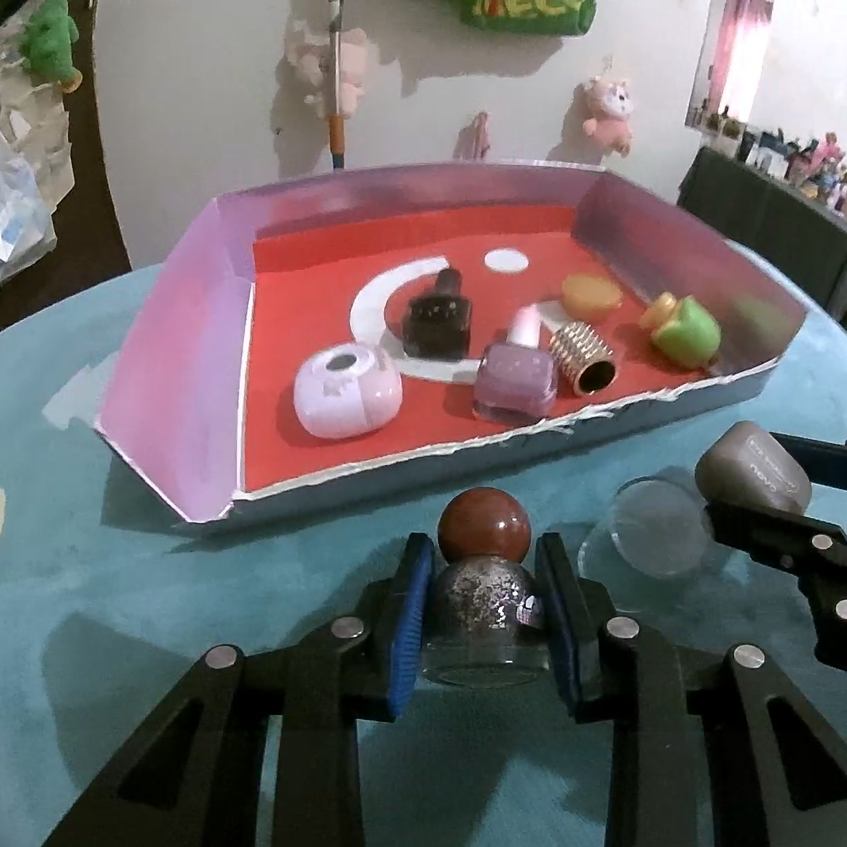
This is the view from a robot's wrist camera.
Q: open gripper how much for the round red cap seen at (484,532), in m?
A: My estimate is 0.025 meters.
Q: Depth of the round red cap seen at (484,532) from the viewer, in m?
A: Somewhere near 0.108 meters.
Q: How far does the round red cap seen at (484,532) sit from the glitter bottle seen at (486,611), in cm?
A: Best guess: 2.2 centimeters.
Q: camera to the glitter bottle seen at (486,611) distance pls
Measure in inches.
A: Somewhere near 3.7 inches.
